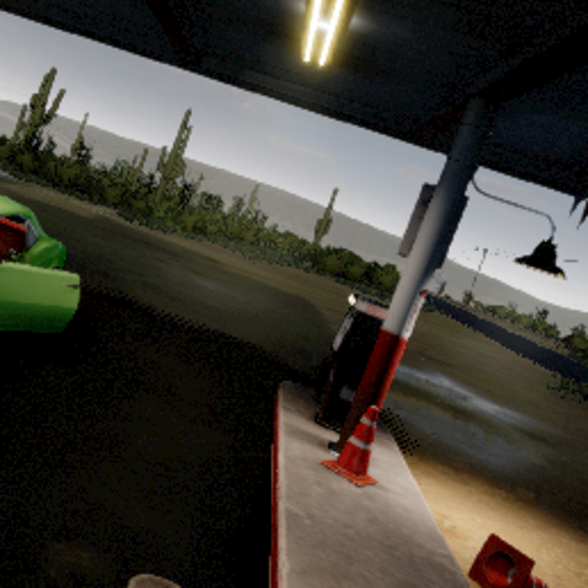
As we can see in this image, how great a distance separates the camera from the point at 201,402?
28.1 ft

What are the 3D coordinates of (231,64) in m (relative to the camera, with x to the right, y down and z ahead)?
(-0.99, -3.60, 11.21)

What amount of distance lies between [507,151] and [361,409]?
5326 mm

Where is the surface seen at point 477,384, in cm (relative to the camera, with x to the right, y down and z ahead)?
(433, 213, 2021)

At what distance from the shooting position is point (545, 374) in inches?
1221

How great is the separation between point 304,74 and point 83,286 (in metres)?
5.26

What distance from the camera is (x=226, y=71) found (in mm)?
11221

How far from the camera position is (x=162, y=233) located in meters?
36.5

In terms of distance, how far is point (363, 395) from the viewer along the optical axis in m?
8.04

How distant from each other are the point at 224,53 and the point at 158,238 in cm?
2078

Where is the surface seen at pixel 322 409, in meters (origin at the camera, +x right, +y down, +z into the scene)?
(0.25, 1.31, 9.05)

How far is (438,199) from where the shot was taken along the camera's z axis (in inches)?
309

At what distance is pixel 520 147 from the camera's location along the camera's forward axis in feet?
35.5

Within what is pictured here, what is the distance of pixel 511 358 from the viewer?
3299 centimetres

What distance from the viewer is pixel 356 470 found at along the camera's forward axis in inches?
293

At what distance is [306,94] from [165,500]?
738 cm
